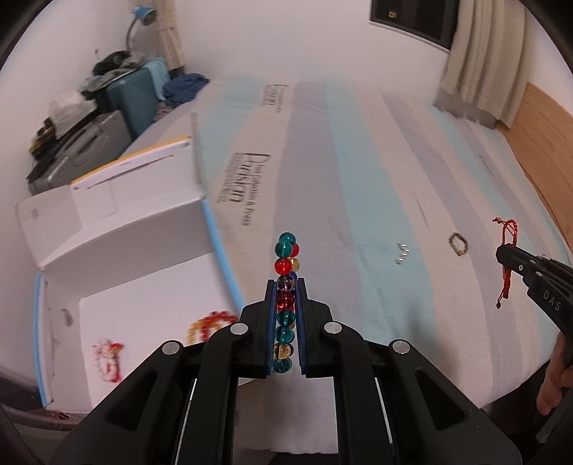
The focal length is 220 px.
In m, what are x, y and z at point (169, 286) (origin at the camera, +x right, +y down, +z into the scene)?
(-0.189, 0.084, 0.320)

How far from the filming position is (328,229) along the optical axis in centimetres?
40.6

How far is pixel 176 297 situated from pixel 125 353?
5.34 inches

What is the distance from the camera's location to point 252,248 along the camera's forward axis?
1.226 ft

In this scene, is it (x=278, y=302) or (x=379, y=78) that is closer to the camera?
(x=278, y=302)

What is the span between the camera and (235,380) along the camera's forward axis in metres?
0.056

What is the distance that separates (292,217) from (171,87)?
3.159 ft

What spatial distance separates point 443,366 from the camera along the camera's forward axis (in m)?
0.243

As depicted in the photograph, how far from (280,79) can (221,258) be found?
104.9 cm

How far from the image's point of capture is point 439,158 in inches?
24.48

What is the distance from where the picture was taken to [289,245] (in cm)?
12.2

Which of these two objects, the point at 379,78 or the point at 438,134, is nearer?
the point at 438,134

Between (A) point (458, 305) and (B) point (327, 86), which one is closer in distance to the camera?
(A) point (458, 305)

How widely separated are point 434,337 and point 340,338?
0.338 m

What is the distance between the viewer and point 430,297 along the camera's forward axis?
320 millimetres

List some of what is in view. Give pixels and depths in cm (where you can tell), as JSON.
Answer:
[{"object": "open white box", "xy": [118, 229], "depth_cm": 24.1}, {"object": "orange bead bracelet", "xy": [207, 323]}, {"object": "wooden headboard", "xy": [537, 136]}, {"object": "brown bead bracelet", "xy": [459, 244]}, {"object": "pearl earring", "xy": [403, 253], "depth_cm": 37.4}, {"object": "striped mattress", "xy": [358, 171], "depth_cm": 52.9}]

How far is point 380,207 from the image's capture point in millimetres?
449

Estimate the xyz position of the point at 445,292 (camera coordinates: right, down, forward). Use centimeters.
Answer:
(30.1, 10.6, 32.3)
